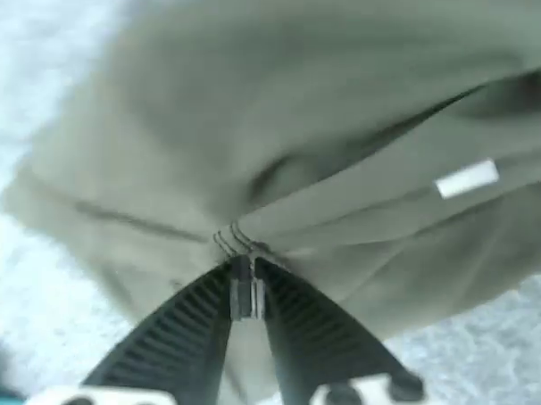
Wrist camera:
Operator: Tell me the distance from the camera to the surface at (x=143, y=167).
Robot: 14.7 cm.
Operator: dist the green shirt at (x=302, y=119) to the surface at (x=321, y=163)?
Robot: Roughly 1.8 cm.
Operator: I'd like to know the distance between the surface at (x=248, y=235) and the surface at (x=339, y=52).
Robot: I get 7.3 cm.
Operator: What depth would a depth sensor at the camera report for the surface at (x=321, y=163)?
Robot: Estimated at 14.7 cm.
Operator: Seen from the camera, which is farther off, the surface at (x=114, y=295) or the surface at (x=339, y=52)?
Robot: The surface at (x=114, y=295), I'd say.
